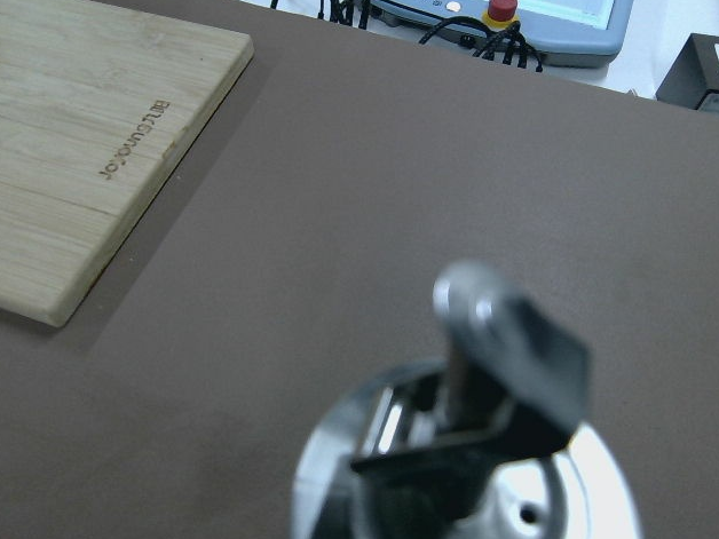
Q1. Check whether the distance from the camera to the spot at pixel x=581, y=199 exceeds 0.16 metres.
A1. yes

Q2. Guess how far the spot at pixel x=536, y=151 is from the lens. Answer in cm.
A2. 34.4

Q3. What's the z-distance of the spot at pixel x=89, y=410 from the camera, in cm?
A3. 24.9

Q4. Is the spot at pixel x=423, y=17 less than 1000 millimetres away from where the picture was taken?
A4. yes

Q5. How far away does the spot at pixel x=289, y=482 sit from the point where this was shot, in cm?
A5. 23.3

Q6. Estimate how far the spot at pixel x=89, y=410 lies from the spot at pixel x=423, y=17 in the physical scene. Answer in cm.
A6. 46.8

